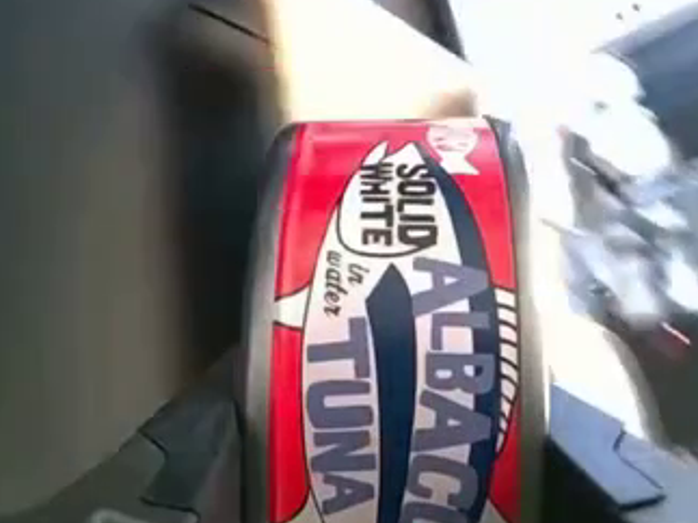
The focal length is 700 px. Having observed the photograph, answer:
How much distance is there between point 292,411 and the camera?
7.5 centimetres

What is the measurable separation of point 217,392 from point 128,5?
23.5 cm

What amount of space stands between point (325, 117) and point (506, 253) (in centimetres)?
20.5

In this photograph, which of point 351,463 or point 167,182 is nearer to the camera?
point 351,463

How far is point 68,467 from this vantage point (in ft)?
0.640

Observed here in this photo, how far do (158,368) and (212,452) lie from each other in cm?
16.9

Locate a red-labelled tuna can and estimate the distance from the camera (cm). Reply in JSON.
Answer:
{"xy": [398, 383], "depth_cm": 7.5}

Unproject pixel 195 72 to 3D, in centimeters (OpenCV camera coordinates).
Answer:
(-6.6, -8.0, 29.3)

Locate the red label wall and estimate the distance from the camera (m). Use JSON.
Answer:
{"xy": [405, 297], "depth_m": 0.077}

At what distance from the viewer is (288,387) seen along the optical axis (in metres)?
0.076

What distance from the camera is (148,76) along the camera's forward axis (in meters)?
0.270

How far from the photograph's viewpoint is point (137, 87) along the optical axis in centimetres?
26.5

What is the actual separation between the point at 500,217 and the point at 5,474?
16.0 cm

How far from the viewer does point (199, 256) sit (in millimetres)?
262

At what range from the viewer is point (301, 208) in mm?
82

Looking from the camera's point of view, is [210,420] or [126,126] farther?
[126,126]

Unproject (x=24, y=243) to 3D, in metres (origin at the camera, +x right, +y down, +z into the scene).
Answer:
(-0.099, -0.006, 0.207)

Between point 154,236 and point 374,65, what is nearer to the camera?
point 154,236

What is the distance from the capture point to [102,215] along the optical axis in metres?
0.233
